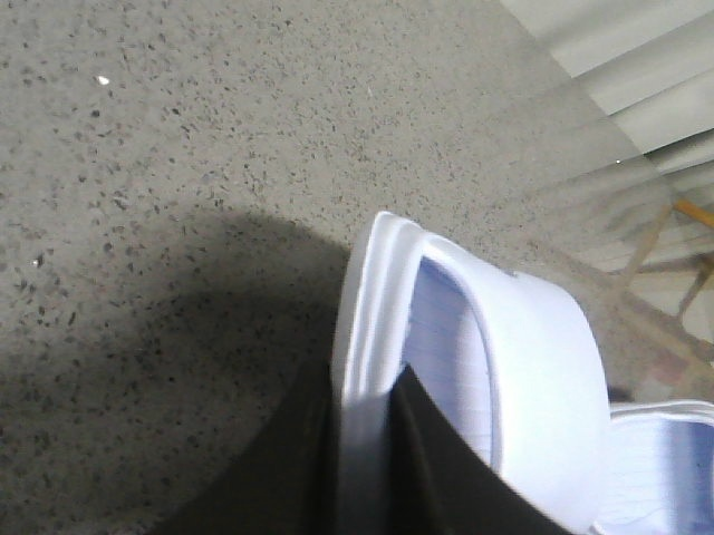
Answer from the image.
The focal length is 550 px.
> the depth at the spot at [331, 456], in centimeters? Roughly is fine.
I'd say 9 centimeters.
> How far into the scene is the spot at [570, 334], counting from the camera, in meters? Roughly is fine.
The depth is 0.17 meters.
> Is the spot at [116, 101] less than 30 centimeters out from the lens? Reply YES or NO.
YES.
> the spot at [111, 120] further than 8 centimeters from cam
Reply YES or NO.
YES.
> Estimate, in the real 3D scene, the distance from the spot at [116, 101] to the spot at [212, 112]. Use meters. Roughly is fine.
approx 0.04 meters
